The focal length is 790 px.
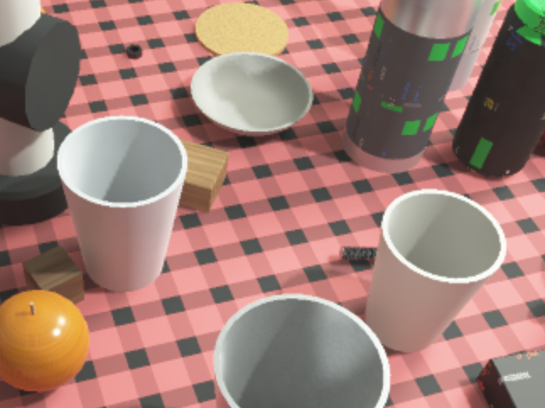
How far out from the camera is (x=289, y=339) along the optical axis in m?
0.44

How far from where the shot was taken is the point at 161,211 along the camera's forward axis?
0.49 m

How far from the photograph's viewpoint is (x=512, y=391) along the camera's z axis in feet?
1.66

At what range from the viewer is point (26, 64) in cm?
48.5

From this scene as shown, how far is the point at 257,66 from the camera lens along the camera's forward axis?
71.8 cm

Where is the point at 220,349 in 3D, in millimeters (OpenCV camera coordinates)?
(-26, 73, 393)

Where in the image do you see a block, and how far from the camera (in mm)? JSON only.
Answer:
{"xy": [54, 275], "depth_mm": 514}

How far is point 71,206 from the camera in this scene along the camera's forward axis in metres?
0.49

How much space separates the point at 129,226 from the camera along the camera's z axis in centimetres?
48.7

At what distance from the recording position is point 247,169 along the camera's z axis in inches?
25.60
